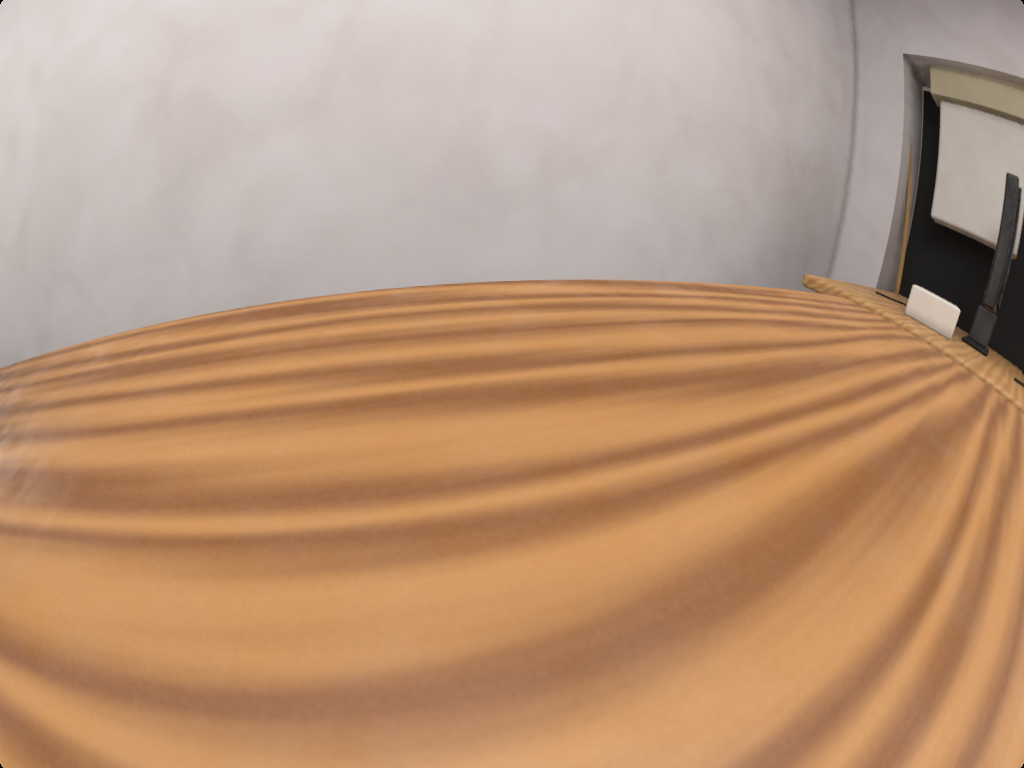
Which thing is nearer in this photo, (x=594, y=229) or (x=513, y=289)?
(x=513, y=289)

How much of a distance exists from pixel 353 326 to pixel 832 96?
2537 millimetres

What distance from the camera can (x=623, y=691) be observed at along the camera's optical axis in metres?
0.072

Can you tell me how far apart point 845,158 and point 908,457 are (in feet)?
8.155

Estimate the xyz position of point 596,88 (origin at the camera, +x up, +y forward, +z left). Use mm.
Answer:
(928, 938, -265)

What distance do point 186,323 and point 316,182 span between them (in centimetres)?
81.1

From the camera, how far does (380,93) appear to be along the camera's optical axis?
786 mm

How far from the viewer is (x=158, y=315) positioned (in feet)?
2.745

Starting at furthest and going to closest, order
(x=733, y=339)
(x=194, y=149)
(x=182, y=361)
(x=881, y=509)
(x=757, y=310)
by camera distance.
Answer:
(x=194, y=149) > (x=757, y=310) > (x=733, y=339) > (x=182, y=361) > (x=881, y=509)

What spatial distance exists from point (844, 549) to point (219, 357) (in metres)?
0.358

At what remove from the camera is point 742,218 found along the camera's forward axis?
135.4cm

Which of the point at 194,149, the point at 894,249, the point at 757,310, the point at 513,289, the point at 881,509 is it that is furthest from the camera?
the point at 894,249

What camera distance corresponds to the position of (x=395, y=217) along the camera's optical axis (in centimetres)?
98.6

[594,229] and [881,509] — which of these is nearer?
[881,509]

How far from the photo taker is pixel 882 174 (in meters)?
1.196

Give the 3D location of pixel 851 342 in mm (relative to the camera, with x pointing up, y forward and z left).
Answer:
(48, 323, -396)

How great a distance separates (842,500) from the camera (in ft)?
0.410

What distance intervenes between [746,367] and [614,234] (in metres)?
1.127

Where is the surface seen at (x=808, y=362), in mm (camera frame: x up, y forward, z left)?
(18, 256, -250)

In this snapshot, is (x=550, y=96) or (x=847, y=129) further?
(x=847, y=129)

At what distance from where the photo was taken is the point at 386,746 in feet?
0.185

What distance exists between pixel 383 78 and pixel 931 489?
4.078 feet

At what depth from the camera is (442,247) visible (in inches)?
42.40
